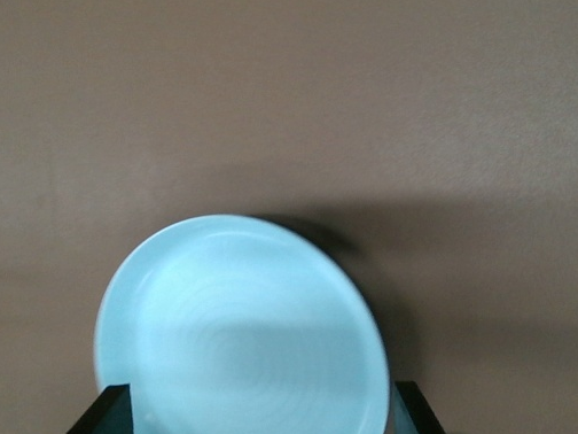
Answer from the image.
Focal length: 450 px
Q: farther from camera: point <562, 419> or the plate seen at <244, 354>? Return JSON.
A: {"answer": "plate seen at <244, 354>"}
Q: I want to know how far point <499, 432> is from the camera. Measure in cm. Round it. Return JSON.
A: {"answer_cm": 23}
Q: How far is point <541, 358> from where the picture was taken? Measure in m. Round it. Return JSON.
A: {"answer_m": 0.23}
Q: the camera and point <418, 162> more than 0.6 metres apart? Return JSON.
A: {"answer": false}
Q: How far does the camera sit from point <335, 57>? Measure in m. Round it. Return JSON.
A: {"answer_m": 0.25}
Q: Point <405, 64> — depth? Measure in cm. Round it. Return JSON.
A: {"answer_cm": 24}
